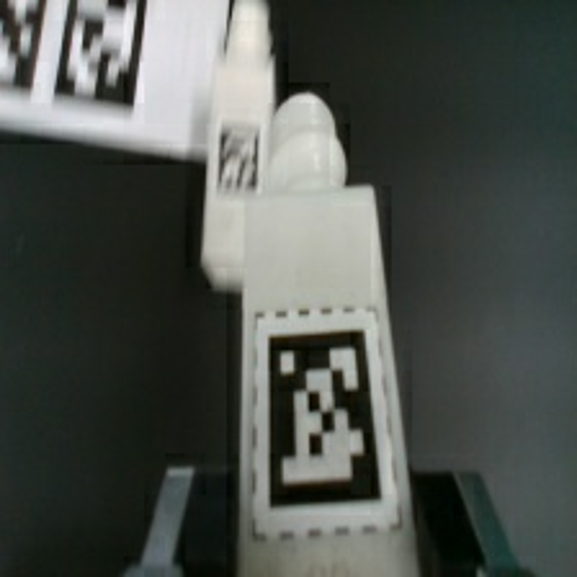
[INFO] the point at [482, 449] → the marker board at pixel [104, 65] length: 24.3 centimetres
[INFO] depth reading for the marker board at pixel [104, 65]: 24.0 centimetres
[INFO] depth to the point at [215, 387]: 21.5 centimetres
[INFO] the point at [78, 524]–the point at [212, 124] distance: 13.1 centimetres
